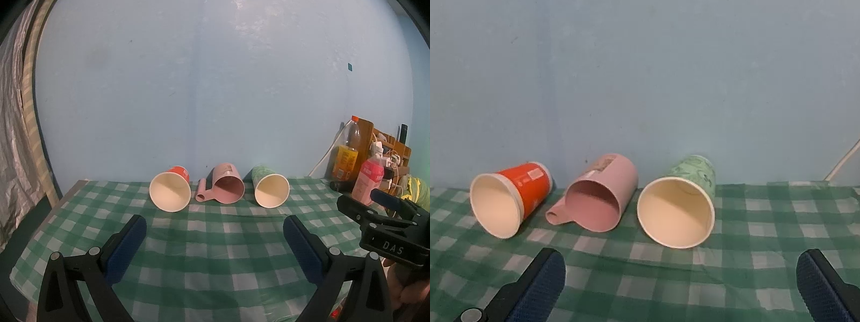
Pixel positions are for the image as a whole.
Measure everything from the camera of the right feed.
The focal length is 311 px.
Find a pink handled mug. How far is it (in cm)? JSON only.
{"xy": [599, 198], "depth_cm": 42.1}
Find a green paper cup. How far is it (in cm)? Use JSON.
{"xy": [681, 203], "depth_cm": 36.2}
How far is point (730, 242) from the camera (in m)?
0.361
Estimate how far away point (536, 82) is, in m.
0.402
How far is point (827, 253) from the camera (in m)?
0.330
